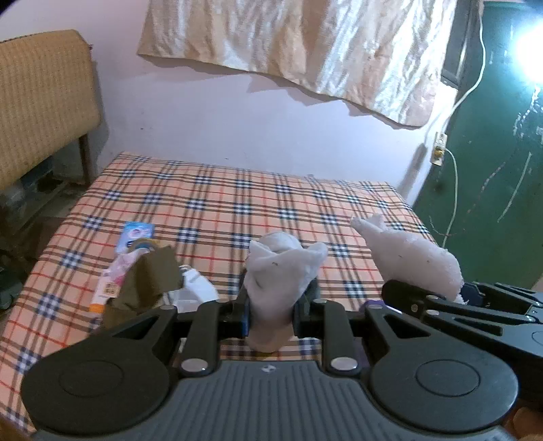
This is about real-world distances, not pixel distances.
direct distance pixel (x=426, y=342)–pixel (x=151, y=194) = 53.4cm
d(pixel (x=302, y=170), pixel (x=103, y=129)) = 94.2cm
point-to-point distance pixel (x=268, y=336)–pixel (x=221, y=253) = 30.1cm
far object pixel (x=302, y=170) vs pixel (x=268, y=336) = pixel (x=302, y=170)
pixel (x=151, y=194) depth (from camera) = 48.8cm
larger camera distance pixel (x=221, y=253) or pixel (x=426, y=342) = pixel (x=221, y=253)
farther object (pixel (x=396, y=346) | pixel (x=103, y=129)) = pixel (x=103, y=129)
